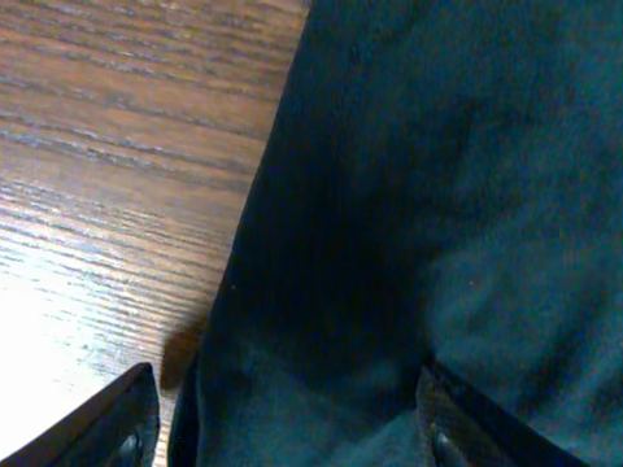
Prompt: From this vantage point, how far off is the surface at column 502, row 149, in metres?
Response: 0.086 meters.

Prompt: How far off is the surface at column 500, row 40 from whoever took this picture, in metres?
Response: 0.081 meters.

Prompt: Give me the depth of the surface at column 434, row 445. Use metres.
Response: 0.087 meters.

